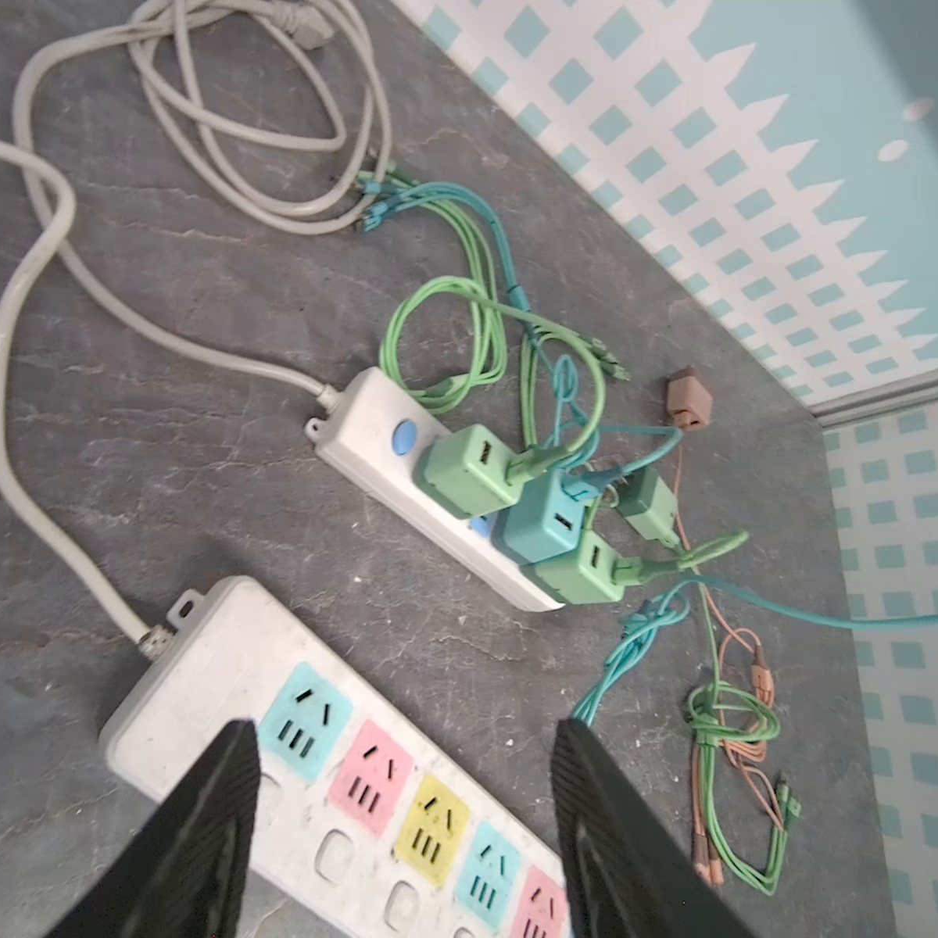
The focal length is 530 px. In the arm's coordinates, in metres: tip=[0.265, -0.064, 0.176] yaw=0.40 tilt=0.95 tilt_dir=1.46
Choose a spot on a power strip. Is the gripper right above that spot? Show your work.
Power strip: at (388, 842)
Spot straight below the gripper: (191, 694)
Gap right in the picture ~ 0.092 m
Gap up in the picture ~ -0.062 m
Picture right, in the arm's axes = (cos(yaw), sin(yaw)) = (cos(0.40), sin(0.40)) = (0.921, 0.389)
Picture up, in the arm's axes = (-sin(yaw), cos(yaw)) = (-0.389, 0.921)
Move = gap right * picture right + gap up * picture up = 0.092 * (0.921, 0.389) + (-0.062) * (-0.389, 0.921) = (0.109, -0.021) m
Goal = tip + move = (0.265, -0.064) + (0.109, -0.021) = (0.374, -0.085) m
Length of the move = sqrt(0.109**2 + (-0.021)**2) = 0.111 m
Lined up (within 0.02 m)? 0.111 >= 0.02, so no
